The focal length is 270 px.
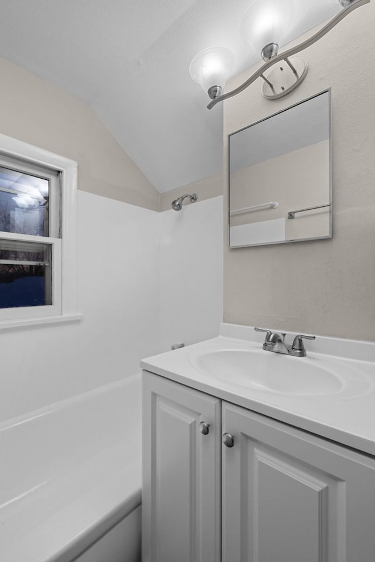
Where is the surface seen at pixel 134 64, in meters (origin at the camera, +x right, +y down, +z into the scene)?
(-0.30, -1.21, 1.49)

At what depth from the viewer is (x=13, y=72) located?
4.73 feet

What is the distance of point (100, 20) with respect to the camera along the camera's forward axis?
125 cm

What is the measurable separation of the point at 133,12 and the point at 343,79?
986 mm

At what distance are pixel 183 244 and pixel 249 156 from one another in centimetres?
88

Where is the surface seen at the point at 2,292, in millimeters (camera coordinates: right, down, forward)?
(-1031, 65, 1476)

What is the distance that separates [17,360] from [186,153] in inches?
66.0

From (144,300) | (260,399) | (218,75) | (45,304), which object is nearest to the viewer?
(260,399)

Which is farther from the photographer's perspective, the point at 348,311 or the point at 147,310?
the point at 147,310

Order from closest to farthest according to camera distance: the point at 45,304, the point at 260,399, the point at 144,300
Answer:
the point at 260,399 < the point at 45,304 < the point at 144,300

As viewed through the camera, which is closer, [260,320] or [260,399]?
[260,399]

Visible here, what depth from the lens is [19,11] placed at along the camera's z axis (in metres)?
1.20

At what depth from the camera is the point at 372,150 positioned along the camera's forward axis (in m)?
1.00

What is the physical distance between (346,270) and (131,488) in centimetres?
122

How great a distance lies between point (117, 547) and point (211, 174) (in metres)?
1.98

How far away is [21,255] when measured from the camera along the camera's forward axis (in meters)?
1.56

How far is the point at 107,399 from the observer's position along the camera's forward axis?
5.90 ft

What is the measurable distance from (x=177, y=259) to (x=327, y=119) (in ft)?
4.31

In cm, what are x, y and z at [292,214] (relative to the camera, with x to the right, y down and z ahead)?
(47, -30, 120)

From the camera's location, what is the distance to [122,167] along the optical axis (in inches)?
78.9

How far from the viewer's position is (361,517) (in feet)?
1.73

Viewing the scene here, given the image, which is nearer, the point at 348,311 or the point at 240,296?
the point at 348,311

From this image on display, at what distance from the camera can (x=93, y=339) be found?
6.01 feet
